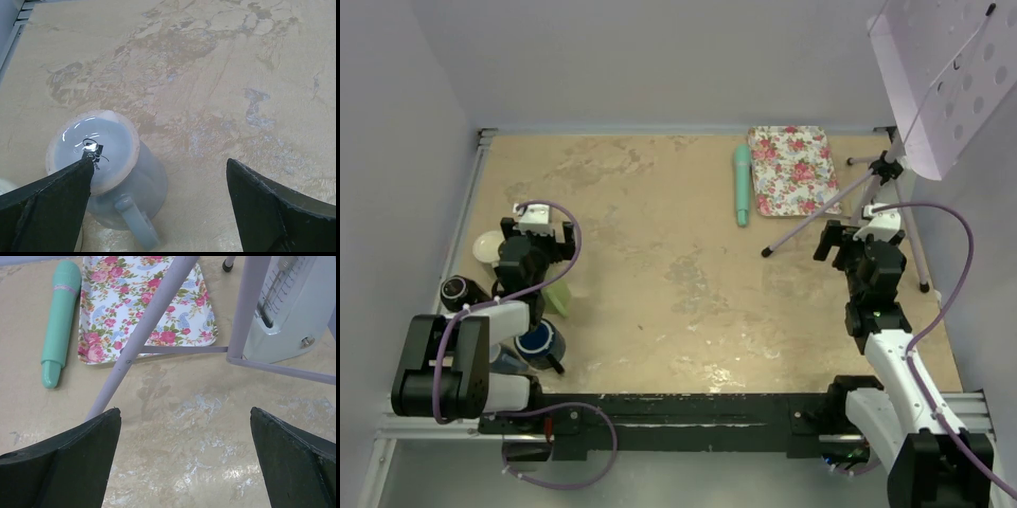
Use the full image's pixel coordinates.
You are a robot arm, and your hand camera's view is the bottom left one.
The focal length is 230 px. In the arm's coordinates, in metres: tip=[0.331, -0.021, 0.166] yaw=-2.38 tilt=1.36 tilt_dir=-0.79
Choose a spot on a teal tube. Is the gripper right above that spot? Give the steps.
Teal tube: pixel (59, 324)
Going straight down, the gripper lands at: (192, 470)
Error right in the picture ≈ -0.198 m
Error up in the picture ≈ 0.203 m
Picture right, in the arm's axes = (cos(yaw), sin(yaw)) = (cos(-2.38), sin(-2.38)) = (-0.724, -0.690)
Picture up, in the arm's axes = (-sin(yaw), cos(yaw)) = (0.690, -0.724)
Move = error right × picture right + error up × picture up = -0.198 × (-0.724, -0.690) + 0.203 × (0.690, -0.724) = (0.283, -0.010) m
Target = tip + move = (0.331, -0.021) + (0.283, -0.010) = (0.614, -0.031) m
Length of the move = √(0.283² + (-0.010)²) = 0.283 m
Lined up (within 0.02 m)? 0.283 ≥ 0.02, so no
